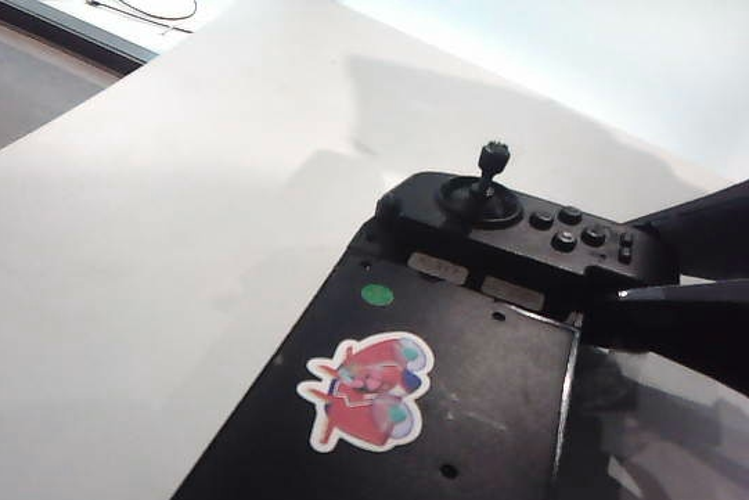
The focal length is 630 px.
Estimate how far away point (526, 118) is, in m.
0.380
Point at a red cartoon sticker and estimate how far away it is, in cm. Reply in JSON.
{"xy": [375, 377], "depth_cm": 17.1}
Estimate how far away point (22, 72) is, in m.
1.512
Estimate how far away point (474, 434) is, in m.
0.163
